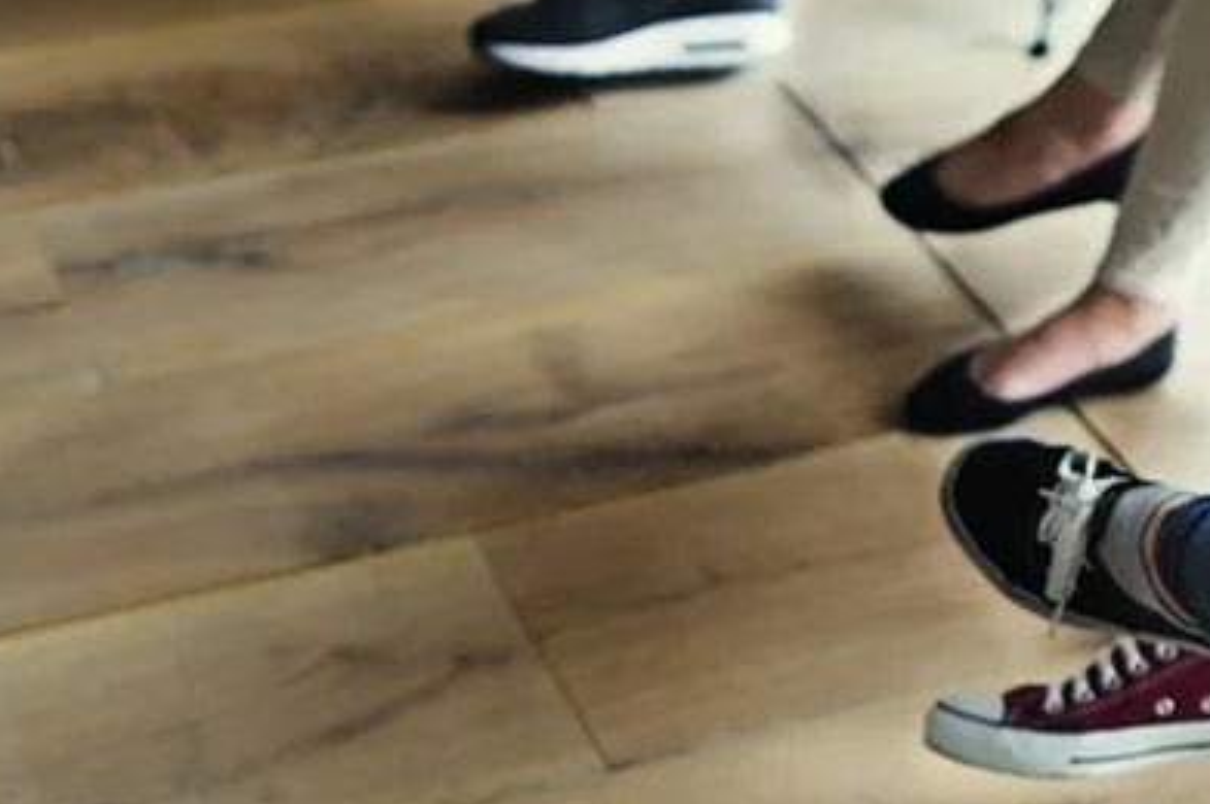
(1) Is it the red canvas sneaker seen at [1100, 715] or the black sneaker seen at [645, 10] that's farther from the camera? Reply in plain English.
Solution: Farther: the black sneaker
